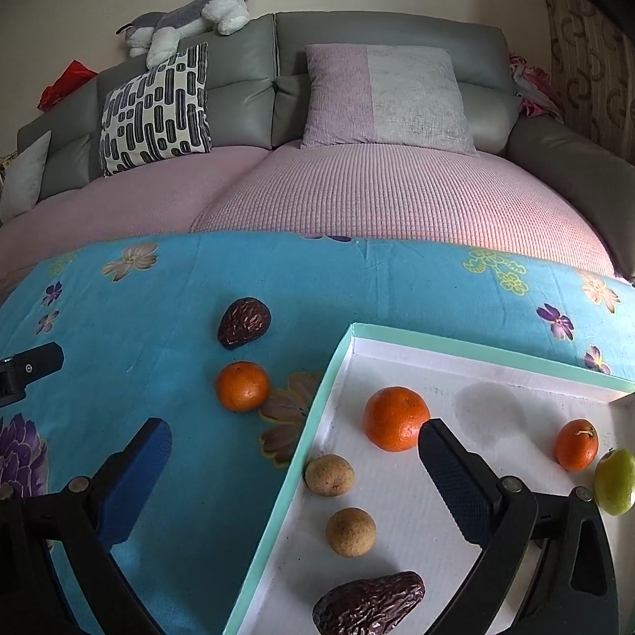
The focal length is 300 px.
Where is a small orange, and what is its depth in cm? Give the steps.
Pixel: (243, 382)
Opposite edges: (215, 393), (268, 380)
Span in pixels = sqrt((268 - 215)**2 + (393 - 380)**2) = 55 px
Actual span ~ 3.6 cm
Depth = focal length * actual span / span in pixels = 300 * 3.6 / 55 = 19.6 cm
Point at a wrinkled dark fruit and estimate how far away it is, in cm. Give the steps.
Pixel: (246, 320)
Opposite edges: (222, 344), (263, 303)
Span in pixels = sqrt((263 - 222)**2 + (344 - 303)**2) = 58 px
Actual span ~ 4.4 cm
Depth = focal length * actual span / span in pixels = 300 * 4.4 / 58 = 22.8 cm
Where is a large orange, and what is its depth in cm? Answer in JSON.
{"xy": [395, 413], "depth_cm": 14.8}
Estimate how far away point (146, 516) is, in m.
0.150
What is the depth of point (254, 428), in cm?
18.9
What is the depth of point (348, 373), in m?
0.203
